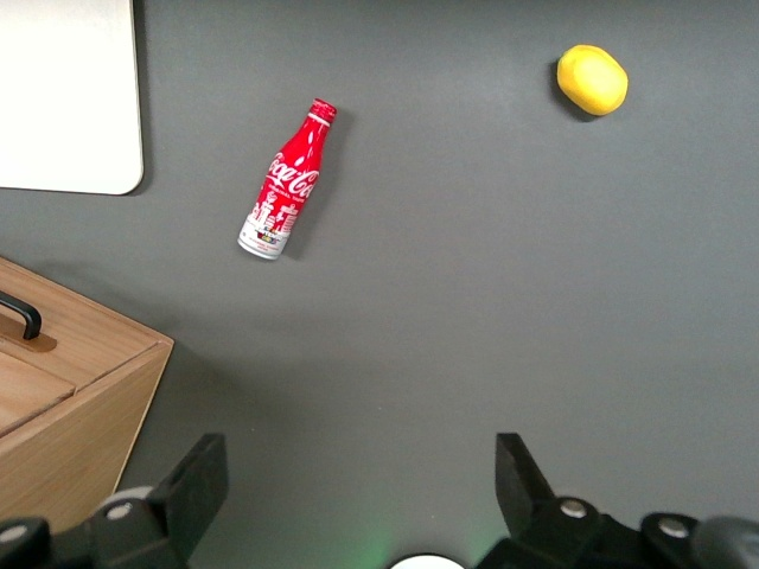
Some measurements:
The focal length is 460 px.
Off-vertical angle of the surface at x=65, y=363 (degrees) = 1
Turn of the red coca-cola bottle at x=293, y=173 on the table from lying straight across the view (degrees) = 62
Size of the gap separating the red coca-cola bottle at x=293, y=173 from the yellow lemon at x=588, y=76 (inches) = 9.4
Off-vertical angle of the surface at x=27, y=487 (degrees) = 0
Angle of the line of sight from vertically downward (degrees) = 13
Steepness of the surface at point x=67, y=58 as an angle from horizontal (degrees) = 1
